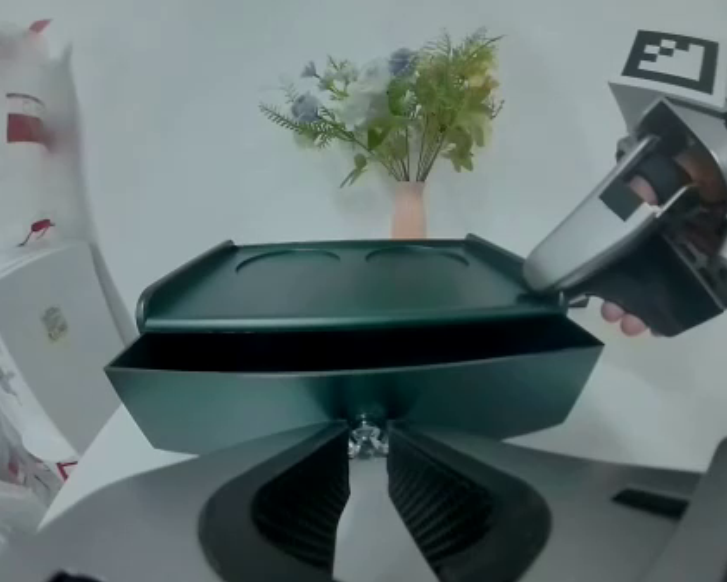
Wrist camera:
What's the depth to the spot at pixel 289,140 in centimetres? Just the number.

40.1

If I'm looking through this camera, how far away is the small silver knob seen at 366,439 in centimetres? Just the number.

10.7

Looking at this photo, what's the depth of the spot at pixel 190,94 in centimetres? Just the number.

34.7

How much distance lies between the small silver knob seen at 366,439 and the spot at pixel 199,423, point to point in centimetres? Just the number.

8.6

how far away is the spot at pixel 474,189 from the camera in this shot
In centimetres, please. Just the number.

45.4

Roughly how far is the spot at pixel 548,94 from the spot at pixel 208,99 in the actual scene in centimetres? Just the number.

63.7

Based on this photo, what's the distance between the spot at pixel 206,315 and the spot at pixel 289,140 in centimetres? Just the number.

38.6

